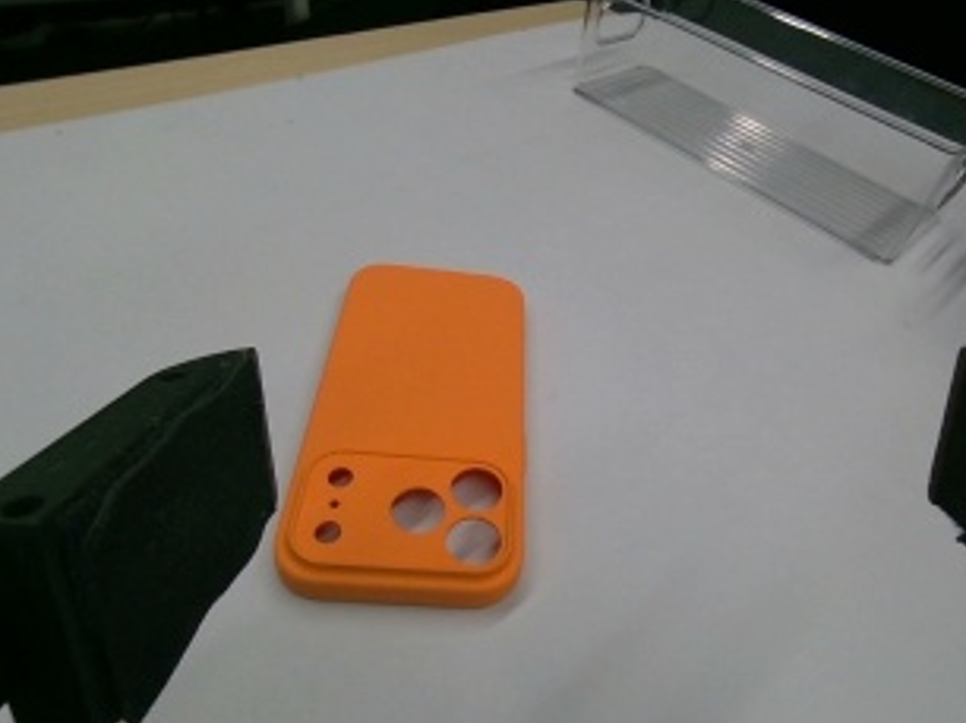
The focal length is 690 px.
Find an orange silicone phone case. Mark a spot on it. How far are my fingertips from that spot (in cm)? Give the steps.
Where the fingertips would meet: at (619, 385), depth: about 11.2 cm
Orange silicone phone case: at (402, 506), depth: about 22.2 cm
Forward = object depth - fingertip depth = 22.2 - 11.2 = 11.0 cm
Right of the fingertips: about -6.0 cm
Down from the fingertips: about 4.1 cm
Straight-line distance = sqrt(forward^2 + right^2 + down^2) = sqrt(11.0^2 + (-6.0)^2 + 4.1^2) = 13.2 cm
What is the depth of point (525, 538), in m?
0.230
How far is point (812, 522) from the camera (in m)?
0.255
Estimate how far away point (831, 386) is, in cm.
31.2
